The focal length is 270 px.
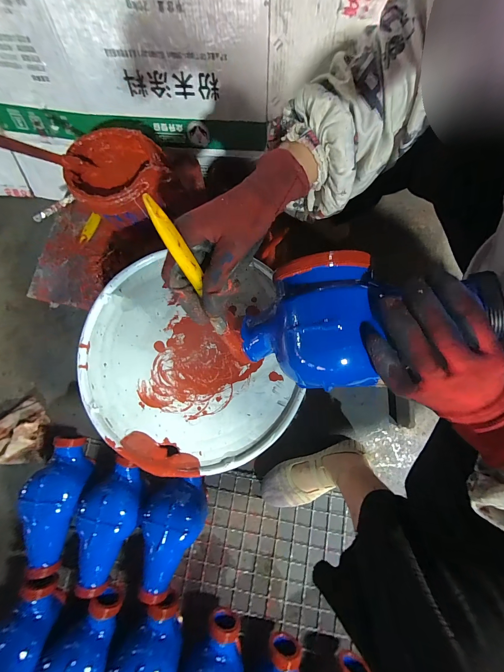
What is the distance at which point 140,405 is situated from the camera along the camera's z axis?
1.117ft

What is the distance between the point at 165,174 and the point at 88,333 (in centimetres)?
29.0

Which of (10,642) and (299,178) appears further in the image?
(10,642)

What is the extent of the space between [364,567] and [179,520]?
0.34m

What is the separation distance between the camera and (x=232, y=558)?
0.59 metres

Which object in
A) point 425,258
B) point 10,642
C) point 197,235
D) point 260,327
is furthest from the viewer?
point 425,258

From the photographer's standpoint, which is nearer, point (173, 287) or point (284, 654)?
point (173, 287)

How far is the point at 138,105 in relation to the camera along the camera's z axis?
54.6 centimetres

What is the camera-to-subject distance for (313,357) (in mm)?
244

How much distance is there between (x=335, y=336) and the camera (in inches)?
8.90

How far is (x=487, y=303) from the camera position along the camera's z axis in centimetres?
21.2

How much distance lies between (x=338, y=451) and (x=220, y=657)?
16.36 inches

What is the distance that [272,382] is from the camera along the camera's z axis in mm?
343

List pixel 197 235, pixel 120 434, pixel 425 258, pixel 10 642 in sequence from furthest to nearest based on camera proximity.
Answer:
pixel 425 258, pixel 10 642, pixel 120 434, pixel 197 235

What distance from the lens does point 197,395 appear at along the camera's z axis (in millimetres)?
341

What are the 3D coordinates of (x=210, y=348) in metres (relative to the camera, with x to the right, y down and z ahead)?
(-0.053, 0.016, 0.352)

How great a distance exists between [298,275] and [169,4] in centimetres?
53.7

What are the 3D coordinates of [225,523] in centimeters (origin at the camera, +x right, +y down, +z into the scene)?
(-5.9, 41.7, 60.7)

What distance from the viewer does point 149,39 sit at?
18.23 inches

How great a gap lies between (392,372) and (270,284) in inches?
7.98

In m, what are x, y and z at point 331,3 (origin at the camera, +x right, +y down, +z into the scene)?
(0.126, -0.526, 0.417)

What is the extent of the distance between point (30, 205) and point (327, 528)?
3.683 ft
